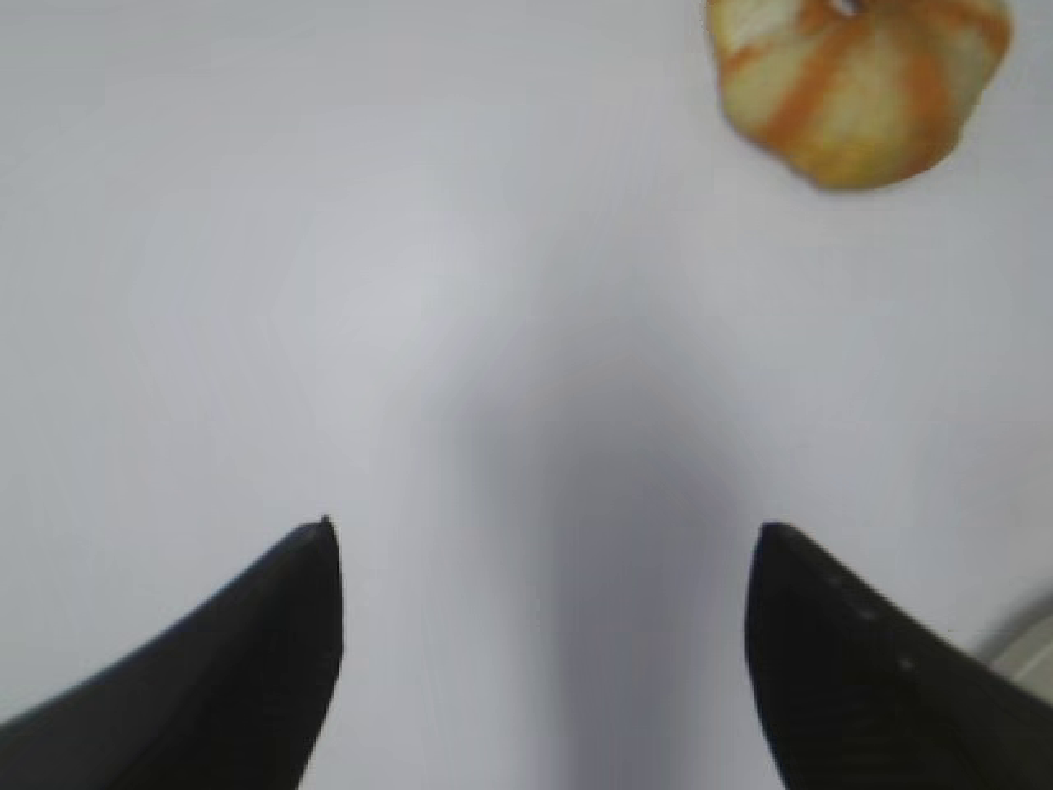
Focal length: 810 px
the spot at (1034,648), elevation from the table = 0.6 inches
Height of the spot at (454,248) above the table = 0.0 inches
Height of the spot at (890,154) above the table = 1.5 inches
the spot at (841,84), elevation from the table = 1.7 inches
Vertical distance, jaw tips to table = 7.6 inches
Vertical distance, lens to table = 12.3 inches
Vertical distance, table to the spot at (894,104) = 1.8 inches
